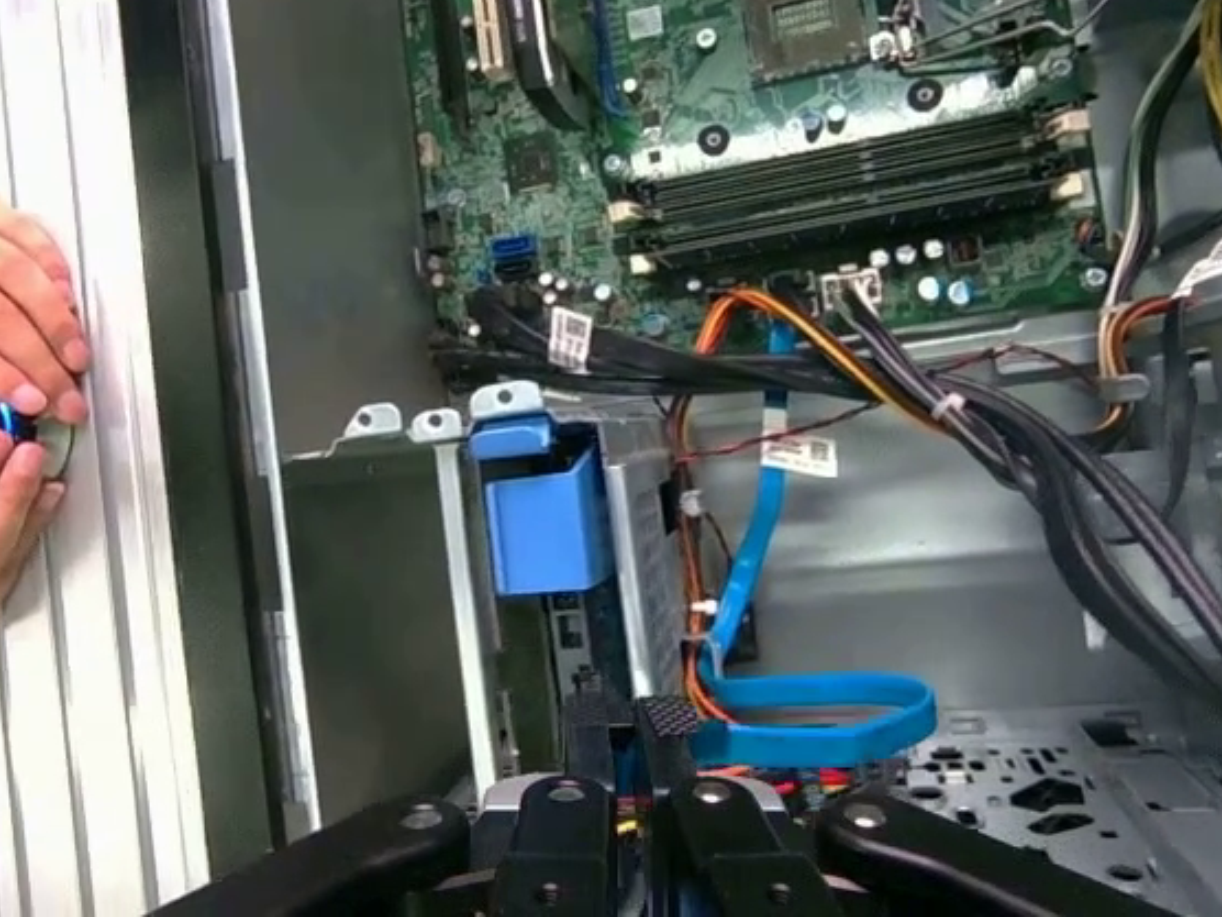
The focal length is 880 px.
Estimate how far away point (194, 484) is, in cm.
20.2
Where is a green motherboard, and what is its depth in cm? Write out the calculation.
Pixel: (741, 102)
Edge pixels: (417, 112), (1085, 60)
Apparent size = sqrt((1085 - 417)^2 + (112 - 60)^2) = 670 px
Real size ≈ 24.8 cm
Distance from the camera = focal length * real size / apparent size = 880 * 24.8 / 670 = 32.6 cm
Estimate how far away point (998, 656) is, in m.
0.313
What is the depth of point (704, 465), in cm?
33.7
